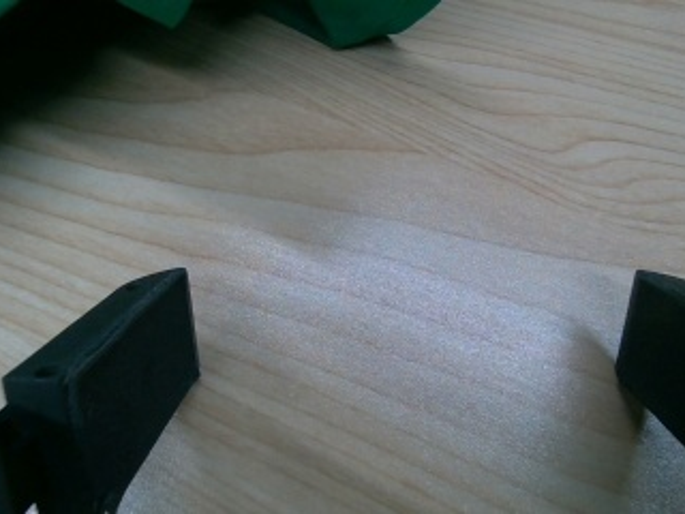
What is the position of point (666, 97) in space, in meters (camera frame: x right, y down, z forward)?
(0.094, -0.046, 0.129)

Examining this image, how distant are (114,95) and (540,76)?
0.125 m

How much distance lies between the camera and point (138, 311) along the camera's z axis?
69 mm

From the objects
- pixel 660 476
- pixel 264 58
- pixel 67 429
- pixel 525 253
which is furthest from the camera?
pixel 264 58

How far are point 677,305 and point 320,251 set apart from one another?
2.80 inches

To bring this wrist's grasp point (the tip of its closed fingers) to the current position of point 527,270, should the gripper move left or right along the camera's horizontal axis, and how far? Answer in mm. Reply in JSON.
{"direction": "right", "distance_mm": 29}

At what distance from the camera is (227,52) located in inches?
5.68

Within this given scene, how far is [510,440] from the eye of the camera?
89 mm

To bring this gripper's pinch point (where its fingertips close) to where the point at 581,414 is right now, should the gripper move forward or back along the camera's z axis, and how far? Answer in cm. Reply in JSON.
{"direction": "back", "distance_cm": 2.1}

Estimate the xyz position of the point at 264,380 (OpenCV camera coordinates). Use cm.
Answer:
(-1.6, 2.6, 9.8)

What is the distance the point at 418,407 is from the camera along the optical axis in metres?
0.093

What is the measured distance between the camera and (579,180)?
11.7 centimetres

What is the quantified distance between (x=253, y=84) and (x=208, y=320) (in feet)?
0.238

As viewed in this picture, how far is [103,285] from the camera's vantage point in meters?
0.109

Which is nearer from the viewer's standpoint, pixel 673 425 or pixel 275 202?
pixel 673 425

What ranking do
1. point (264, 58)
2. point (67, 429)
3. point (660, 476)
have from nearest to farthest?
point (67, 429) → point (660, 476) → point (264, 58)

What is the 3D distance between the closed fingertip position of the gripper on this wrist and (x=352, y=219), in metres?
0.020

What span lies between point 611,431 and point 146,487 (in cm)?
9.0

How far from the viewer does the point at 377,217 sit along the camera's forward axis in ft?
0.375

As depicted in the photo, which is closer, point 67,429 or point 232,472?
point 67,429

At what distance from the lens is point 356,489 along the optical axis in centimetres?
8.7

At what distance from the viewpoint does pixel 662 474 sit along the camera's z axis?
0.085 meters

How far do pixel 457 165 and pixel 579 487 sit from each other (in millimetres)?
77

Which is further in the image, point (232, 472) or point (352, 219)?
point (352, 219)

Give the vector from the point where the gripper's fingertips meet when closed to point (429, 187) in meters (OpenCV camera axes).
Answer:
(0.008, -0.024, 0.006)

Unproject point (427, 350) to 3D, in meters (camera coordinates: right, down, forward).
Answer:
(0.018, 0.020, 0.099)

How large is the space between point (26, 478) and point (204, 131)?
9.5cm
